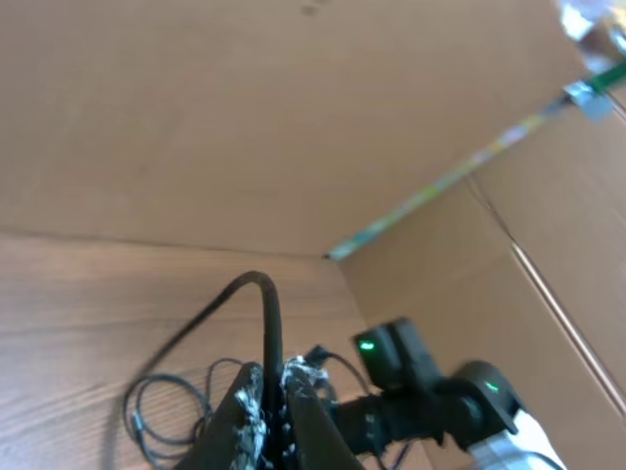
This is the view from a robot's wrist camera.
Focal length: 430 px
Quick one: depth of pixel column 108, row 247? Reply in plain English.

Pixel column 108, row 247 sits about 739 mm away.

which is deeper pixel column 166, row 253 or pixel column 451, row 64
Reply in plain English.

Pixel column 166, row 253 is farther.

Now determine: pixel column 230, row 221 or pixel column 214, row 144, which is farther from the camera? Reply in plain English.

Pixel column 230, row 221, by depth.

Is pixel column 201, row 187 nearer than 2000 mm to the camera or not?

Yes.

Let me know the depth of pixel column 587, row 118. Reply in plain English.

941 mm or so.

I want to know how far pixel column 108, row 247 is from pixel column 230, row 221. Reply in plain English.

Approximately 240 mm.

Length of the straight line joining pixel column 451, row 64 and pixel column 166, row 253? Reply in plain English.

Estimated: 621 mm.

